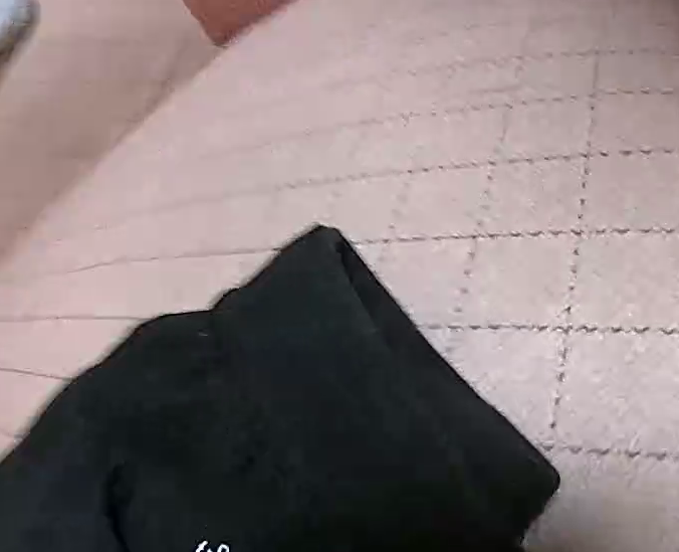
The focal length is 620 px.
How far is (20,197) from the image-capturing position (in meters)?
0.54

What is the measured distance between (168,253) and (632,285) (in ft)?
0.80

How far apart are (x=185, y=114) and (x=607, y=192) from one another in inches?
14.38

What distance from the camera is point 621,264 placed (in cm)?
18.5

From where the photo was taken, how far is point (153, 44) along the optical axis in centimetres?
52.1

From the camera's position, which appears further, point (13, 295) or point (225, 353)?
point (13, 295)

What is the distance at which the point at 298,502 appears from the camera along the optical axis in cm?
14.6

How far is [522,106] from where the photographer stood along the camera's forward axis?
270 mm

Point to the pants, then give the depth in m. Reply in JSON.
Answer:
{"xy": [300, 488], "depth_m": 0.148}

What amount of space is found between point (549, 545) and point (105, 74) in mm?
533

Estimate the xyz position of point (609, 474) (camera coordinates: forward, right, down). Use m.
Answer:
(0.142, 0.069, 0.050)

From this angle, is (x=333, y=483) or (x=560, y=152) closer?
(x=333, y=483)

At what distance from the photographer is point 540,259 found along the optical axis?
0.20 meters

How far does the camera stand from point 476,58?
319 millimetres

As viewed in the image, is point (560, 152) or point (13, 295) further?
point (13, 295)

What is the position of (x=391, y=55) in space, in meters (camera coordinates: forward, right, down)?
(0.367, 0.026, -0.137)

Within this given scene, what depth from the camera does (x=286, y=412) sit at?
0.541ft

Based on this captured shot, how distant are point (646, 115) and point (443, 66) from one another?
0.421 feet
